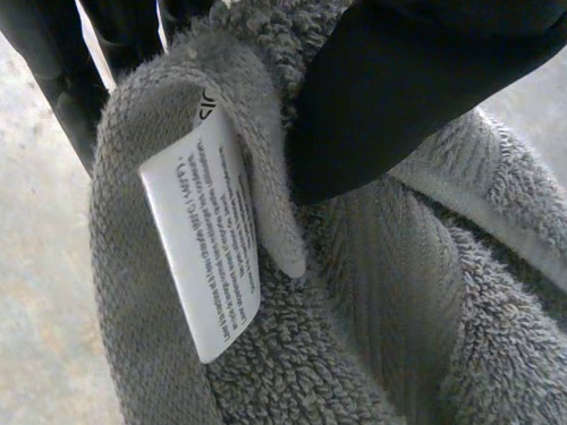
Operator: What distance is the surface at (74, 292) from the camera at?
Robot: The depth is 27.7in.
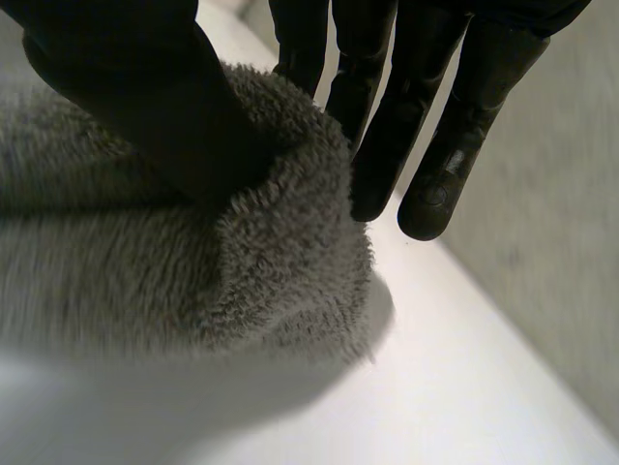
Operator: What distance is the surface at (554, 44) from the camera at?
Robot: The depth is 21.3in.
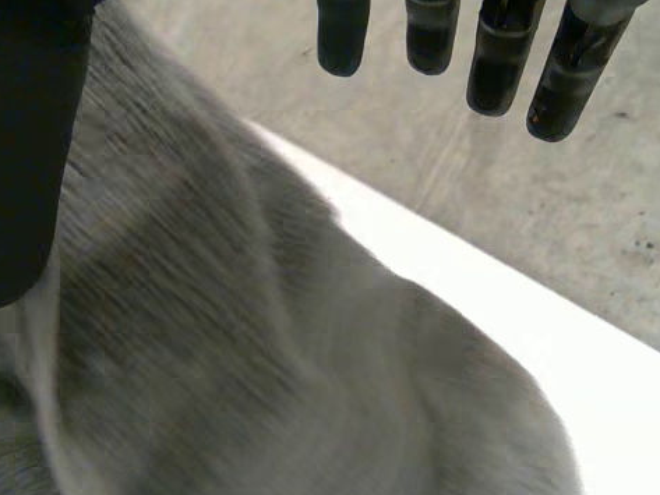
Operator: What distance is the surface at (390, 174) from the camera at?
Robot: The depth is 24.0in.
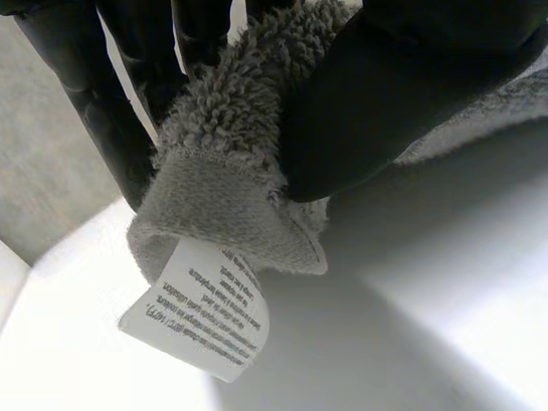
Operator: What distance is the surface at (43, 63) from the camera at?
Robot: The depth is 21.4in.
